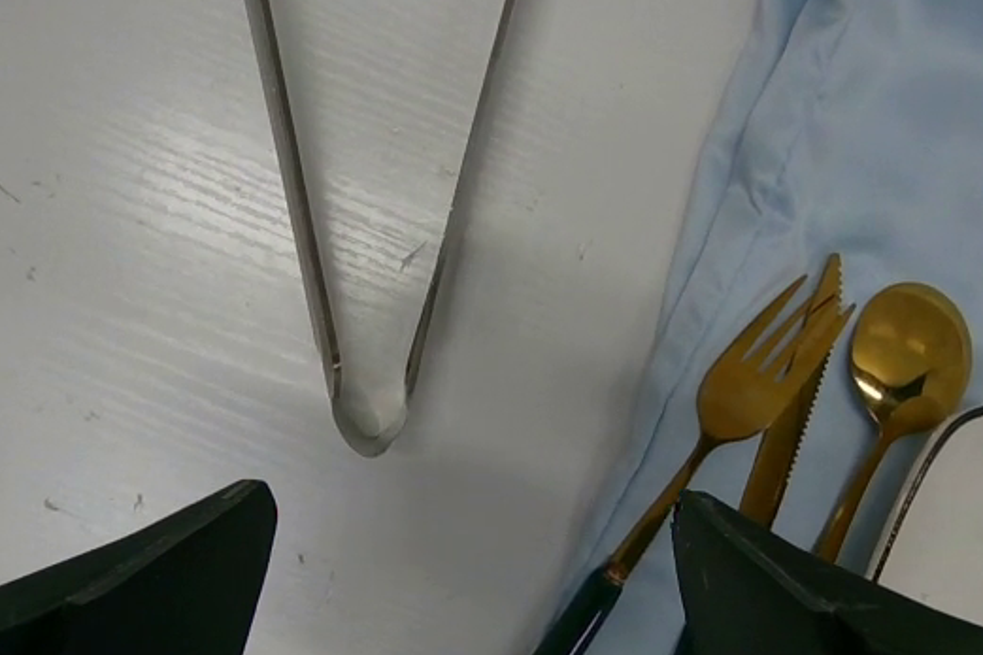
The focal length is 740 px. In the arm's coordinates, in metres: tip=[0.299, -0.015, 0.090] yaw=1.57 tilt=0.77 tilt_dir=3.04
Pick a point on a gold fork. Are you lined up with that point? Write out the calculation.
Gold fork: pixel (742, 380)
Spot straight below the gripper: (453, 445)
Gap right in the image ~ 0.085 m
Gap up in the image ~ 0.020 m
Image right, in the arm's axes = (cos(yaw), sin(yaw)) = (cos(1.57), sin(1.57)) = (0.001, 1.000)
Image up, in the arm's axes = (-sin(yaw), cos(yaw)) = (-1.000, 0.001)
Move = gap right * image right + gap up * image up = 0.085 * (0.001, 1.000) + 0.020 * (-1.000, 0.001) = (-0.020, 0.085) m
Goal = tip + move = (0.299, -0.015) + (-0.020, 0.085) = (0.279, 0.070) m
Length of the move = sqrt((-0.020)**2 + 0.085**2) = 0.087 m
Lined up (within 0.02 m)? 0.087 >= 0.02, so no
